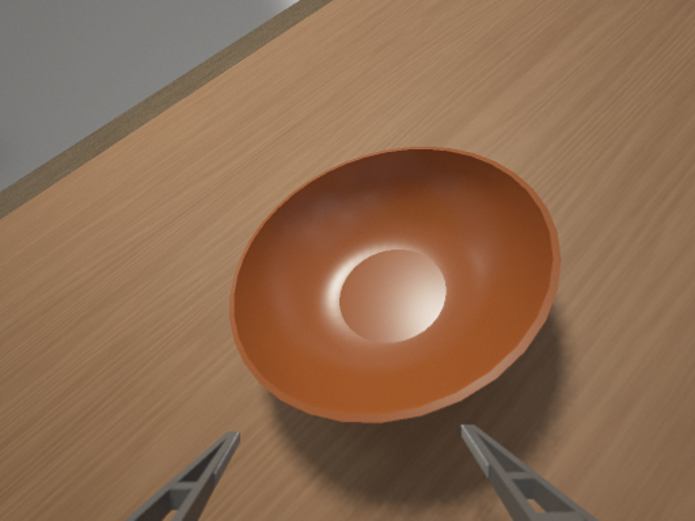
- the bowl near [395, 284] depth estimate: 0.216 meters
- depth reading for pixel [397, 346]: 0.189 meters
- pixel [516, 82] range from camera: 0.318 meters
